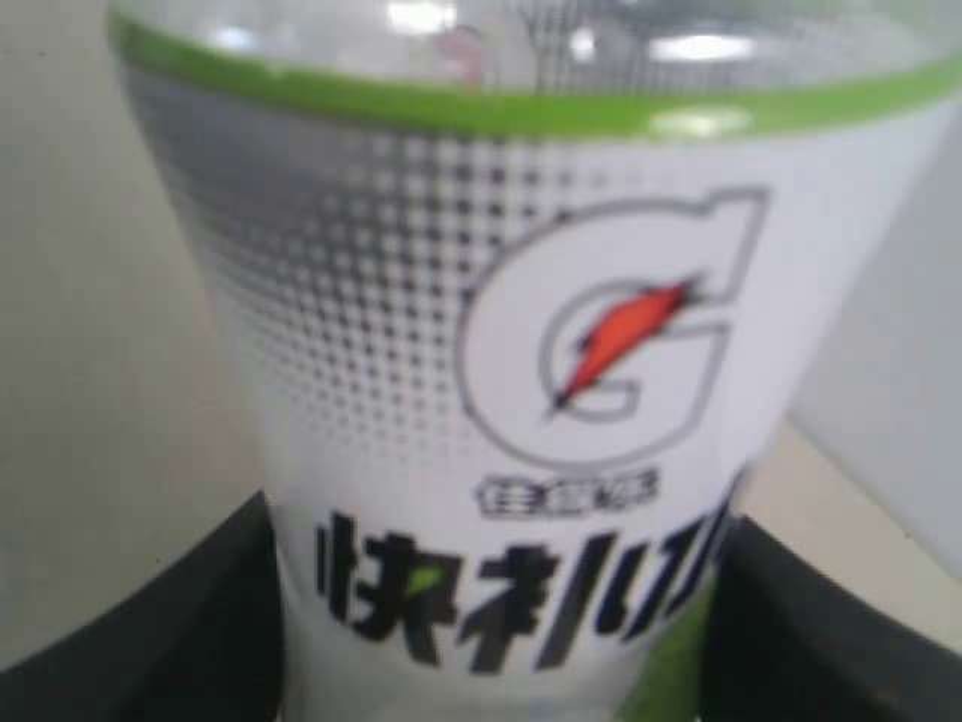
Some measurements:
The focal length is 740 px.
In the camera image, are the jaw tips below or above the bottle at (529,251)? Below
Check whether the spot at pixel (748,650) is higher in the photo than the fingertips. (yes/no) No
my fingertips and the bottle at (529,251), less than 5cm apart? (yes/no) No
